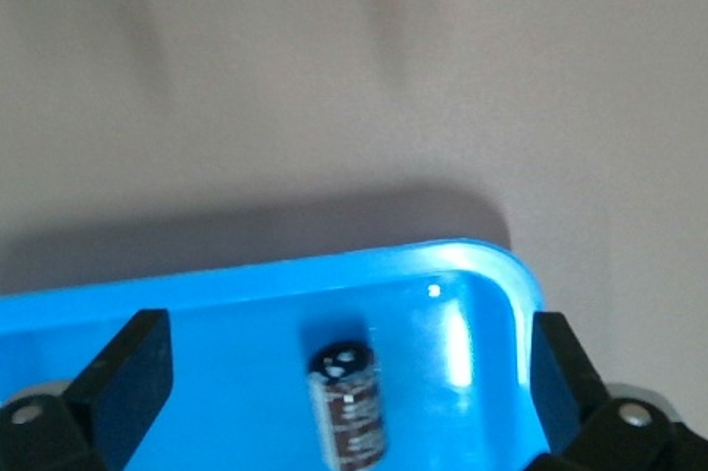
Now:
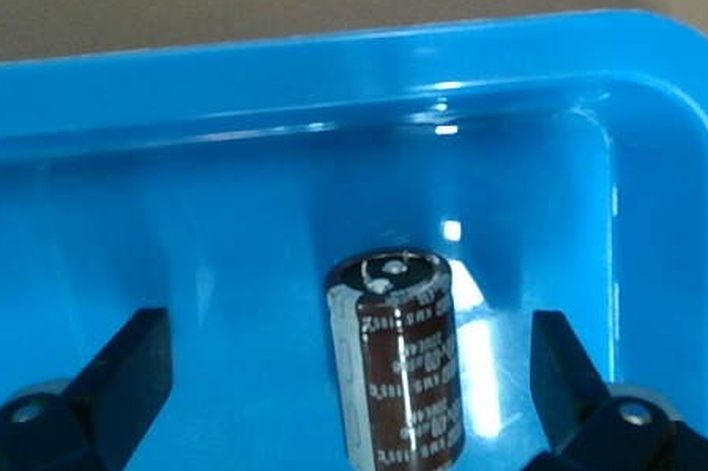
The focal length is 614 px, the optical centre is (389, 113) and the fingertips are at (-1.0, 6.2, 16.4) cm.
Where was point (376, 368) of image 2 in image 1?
[334, 417]
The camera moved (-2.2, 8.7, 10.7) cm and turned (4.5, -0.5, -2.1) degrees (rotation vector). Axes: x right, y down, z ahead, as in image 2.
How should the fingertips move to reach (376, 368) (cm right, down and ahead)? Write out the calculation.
In image 1: (334, 417)
Lens distortion: small
With the camera's turn undone = (334, 417) rotated by (-4.5, 0.5, 2.1) degrees = (325, 477)
Parallax in y = 477 − 368 = 109 px
Pixels from centre = 477 − 113 = 364 px
Depth = (focal length × move down − pixels from centre × move ahead) ÷ parallax = (614 × 8.7 − 364 × 10.7) ÷ 109 = (5341.8 − 3894.8) ÷ 109 = 1447 ÷ 109 = 13.3 cm
Right of the camera = (x − centre x) × depth ÷ focal length = (376 − 389) × 13.3 ÷ 614 = -0.3 cm
Down from the camera = (y − centre y) × depth ÷ focal length = (368 − 113) × 13.3 ÷ 614 = 5.5 cm
Offset = (right, down, depth) − fingertips = (-0.3, 5.5, 13.3) − (-1.0, 6.2, 16.4) = (0.7, -0.7, -3.1) cm
If I closed now, would that point be between the fingertips? maybe
